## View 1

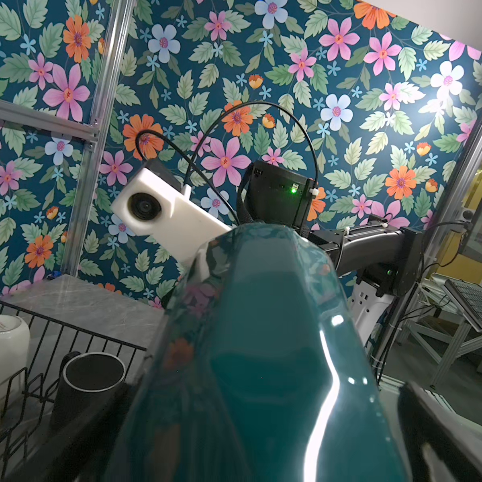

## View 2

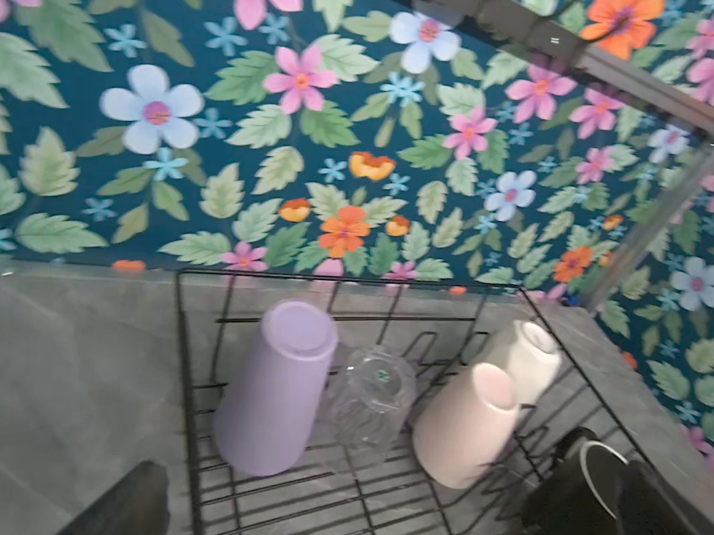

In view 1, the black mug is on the left.
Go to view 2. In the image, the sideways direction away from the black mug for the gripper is left.
